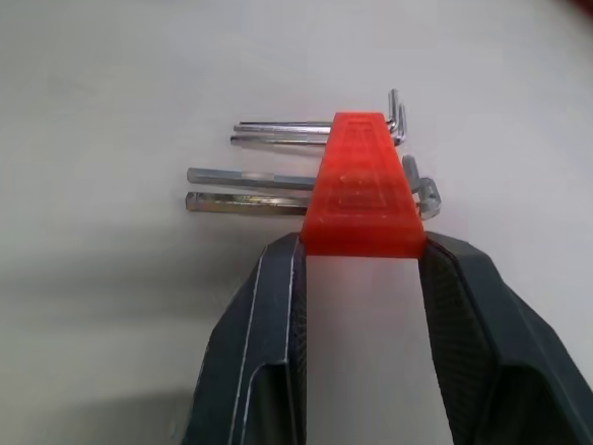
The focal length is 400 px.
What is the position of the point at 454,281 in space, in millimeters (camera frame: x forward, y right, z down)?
(71, 28, 11)

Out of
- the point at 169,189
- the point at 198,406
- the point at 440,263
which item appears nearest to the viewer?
the point at 198,406

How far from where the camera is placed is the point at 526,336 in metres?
0.059

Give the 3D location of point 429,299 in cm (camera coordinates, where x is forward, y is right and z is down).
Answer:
(8.6, 2.9, 1.7)

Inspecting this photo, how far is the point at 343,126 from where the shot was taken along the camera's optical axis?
13.3cm

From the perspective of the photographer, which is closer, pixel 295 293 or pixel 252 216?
pixel 295 293

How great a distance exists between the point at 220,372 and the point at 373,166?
0.074 meters

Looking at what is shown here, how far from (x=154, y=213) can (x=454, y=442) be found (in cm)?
9.5

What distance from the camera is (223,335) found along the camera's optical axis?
0.207 ft

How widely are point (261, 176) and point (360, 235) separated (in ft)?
0.158

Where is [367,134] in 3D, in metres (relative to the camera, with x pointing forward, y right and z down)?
(0.127, 0.022, -0.028)

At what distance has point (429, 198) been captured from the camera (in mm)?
132

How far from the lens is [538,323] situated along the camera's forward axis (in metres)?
0.062

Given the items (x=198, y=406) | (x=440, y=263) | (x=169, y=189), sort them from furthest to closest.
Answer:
(x=169, y=189), (x=440, y=263), (x=198, y=406)

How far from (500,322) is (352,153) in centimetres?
6.8

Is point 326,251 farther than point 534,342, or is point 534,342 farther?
point 326,251

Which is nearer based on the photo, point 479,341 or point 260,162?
point 479,341

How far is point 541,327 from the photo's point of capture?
61 mm

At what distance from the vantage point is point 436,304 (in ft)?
0.266

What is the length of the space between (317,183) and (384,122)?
43 millimetres

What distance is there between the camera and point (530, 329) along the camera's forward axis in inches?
2.38

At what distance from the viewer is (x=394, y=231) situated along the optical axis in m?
0.090
